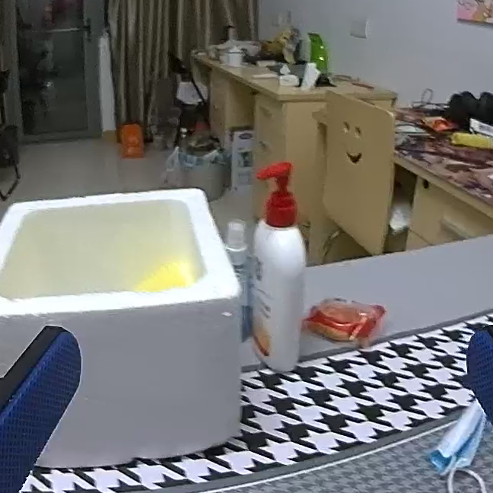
Query: Is it left or right that the orange packet needs to move in order to be horizontally centred in the image?
Result: left
Query: To end up at the pump bottle, does the white foam box seen at <109, 316> have to move farther from the camera or closer to it?
Result: farther
Query: To bring the houndstooth cloth seen at <345, 408> over to the pump bottle, does the robot need to move it down or up in the image?
Result: up
Query: The white foam box seen at <109, 316> is the goal; which way does the houndstooth cloth seen at <345, 408> move relative to the camera: farther or closer?
Result: closer
